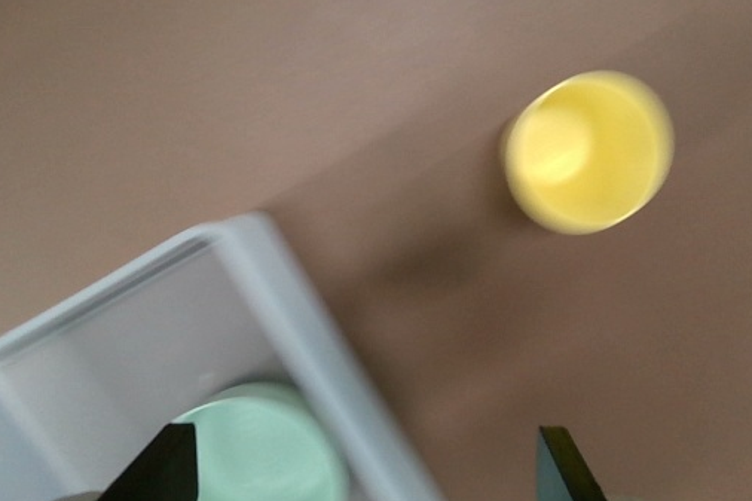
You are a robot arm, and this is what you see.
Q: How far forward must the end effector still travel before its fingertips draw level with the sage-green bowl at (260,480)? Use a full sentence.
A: The fingertips would draw level with the sage-green bowl at (260,480) after a forward move of 0.230 m.
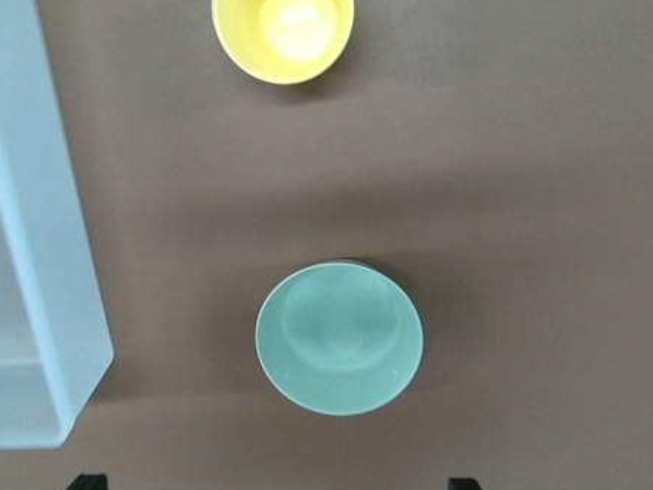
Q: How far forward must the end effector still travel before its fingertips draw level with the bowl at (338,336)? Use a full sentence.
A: The fingertips would draw level with the bowl at (338,336) after a forward move of 0.297 m.
